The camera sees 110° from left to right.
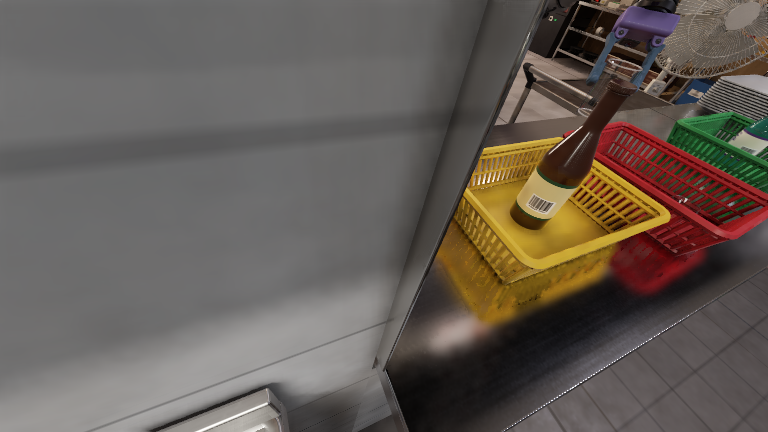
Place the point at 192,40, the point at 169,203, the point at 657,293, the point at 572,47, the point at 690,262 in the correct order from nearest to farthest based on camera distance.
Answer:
the point at 192,40 < the point at 169,203 < the point at 657,293 < the point at 690,262 < the point at 572,47

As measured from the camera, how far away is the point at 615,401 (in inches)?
45.37

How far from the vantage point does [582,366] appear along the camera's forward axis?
35.5 centimetres

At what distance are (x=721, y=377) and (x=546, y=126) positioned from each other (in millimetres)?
1557

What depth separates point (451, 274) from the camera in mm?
429

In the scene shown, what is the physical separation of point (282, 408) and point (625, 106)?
182.2 centimetres

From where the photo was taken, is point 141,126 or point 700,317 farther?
point 700,317

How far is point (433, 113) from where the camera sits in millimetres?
104

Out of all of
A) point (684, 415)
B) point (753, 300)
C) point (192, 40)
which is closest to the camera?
point (192, 40)

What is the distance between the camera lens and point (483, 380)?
0.33m

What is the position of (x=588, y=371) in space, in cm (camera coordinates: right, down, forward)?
(26.4, 20.1, 35.2)

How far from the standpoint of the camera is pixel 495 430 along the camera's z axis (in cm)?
29.7

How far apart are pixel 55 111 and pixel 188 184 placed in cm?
3.1

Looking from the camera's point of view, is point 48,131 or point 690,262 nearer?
point 48,131

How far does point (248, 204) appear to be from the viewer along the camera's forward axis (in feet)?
0.33

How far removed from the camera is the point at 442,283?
41.6cm

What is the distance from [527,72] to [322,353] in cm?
157.8

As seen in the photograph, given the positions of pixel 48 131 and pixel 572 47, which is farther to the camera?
pixel 572 47

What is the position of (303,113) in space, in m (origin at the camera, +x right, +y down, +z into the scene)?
(-0.025, -0.032, 0.084)

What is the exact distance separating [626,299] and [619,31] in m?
0.50

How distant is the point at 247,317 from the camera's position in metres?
0.15

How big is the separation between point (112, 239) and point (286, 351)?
0.514 feet

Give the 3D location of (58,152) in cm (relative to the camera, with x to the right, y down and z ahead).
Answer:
(-8.1, -1.6, 6.7)
